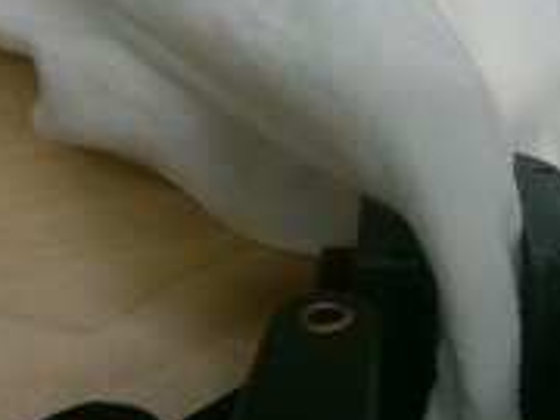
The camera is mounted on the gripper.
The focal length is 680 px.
Input: How far does the surface at x=154, y=197 lie from the point of view of this shot?
Output: about 144 mm
Input: How far does the surface at x=518, y=281 lie from the point of view of this shot?
Output: about 79 mm
Input: How far does the surface at x=178, y=79 lie from the point of view of this shot?
Output: about 100 mm
Input: How far does the surface at x=144, y=325 lie from the point of view of this shot?
Output: about 130 mm
Input: How far does the surface at x=334, y=365 lie from the point of view of this shot?
Output: about 64 mm
Input: How far does the surface at x=378, y=402 lie from the point of view of this shot?
Output: about 60 mm
